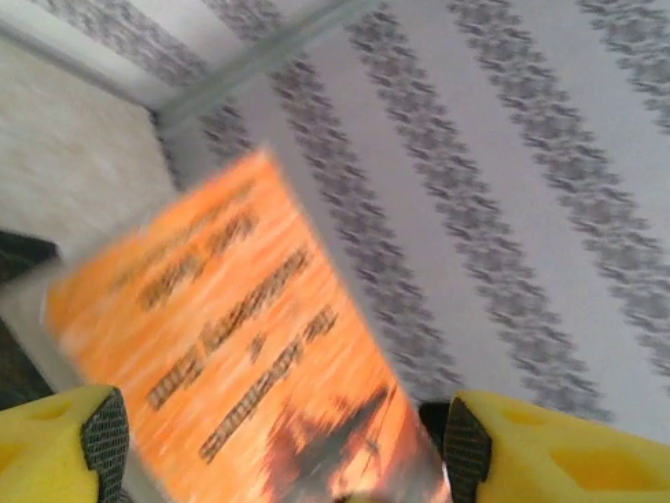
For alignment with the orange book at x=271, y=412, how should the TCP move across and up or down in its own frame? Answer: 5 millimeters to the left; 62 millimeters down
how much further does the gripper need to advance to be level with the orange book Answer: 61 millimeters
